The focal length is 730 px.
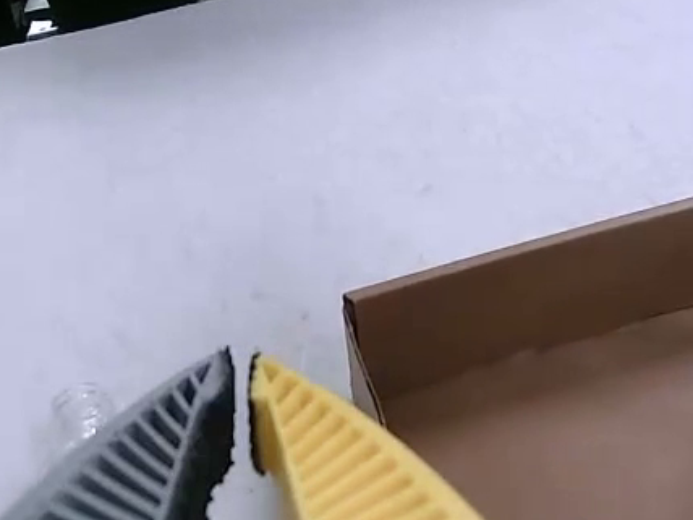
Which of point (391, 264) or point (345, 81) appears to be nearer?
point (391, 264)

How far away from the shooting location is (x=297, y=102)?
35.4 centimetres

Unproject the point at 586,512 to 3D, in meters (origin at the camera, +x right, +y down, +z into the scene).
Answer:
(0.066, 0.069, 0.209)

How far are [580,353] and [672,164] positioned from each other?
0.115 metres

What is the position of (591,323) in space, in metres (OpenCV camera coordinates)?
(0.078, 0.020, 0.243)

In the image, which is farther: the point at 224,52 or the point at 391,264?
the point at 224,52

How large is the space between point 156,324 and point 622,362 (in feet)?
0.519

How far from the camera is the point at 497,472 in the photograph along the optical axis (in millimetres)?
218

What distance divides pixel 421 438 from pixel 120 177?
0.590 feet

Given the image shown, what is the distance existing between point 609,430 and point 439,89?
18.9 cm

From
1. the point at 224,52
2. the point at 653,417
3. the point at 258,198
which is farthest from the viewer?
the point at 224,52

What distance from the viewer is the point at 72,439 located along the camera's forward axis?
0.756ft

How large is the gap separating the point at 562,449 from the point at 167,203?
0.182 meters

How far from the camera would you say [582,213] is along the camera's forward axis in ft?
0.974

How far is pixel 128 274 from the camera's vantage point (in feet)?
0.919

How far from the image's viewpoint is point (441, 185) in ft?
1.019

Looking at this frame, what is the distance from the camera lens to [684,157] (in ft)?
1.046

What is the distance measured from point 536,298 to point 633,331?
1.92 inches

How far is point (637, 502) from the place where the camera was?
21.1 cm

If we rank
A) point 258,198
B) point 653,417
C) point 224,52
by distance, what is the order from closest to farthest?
point 653,417, point 258,198, point 224,52

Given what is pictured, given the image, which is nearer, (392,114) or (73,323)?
(73,323)

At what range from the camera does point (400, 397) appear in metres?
0.236

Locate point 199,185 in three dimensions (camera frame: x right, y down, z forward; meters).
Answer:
(-0.064, -0.033, 0.314)
